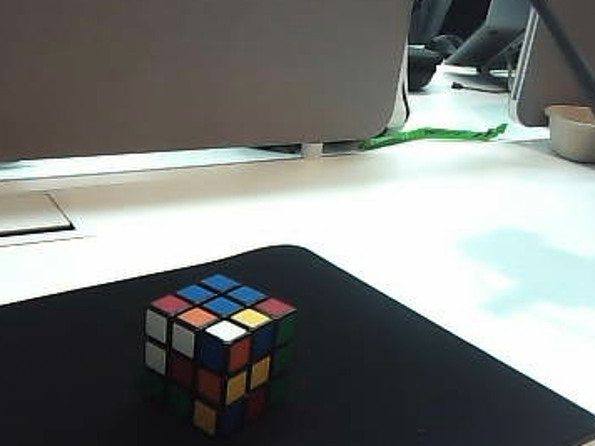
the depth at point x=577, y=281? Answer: 62.5 cm
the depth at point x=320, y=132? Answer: 86.9 cm
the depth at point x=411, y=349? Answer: 48.6 cm
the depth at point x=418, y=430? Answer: 40.5 cm
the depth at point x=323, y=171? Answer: 83.4 cm
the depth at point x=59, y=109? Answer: 70.4 cm
